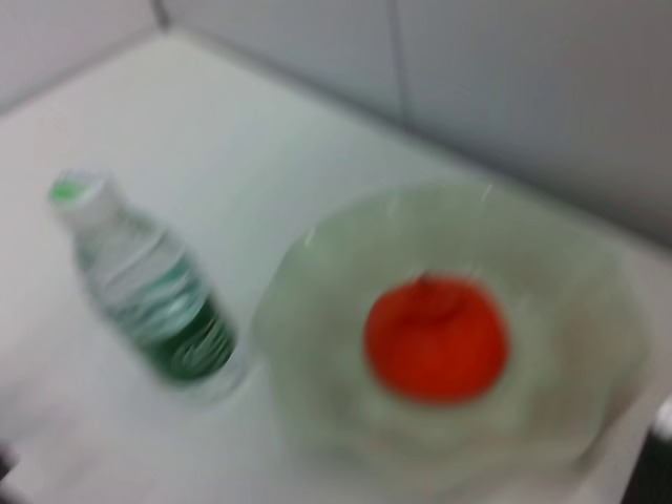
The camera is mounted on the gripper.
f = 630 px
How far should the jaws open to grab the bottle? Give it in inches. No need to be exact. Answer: 2
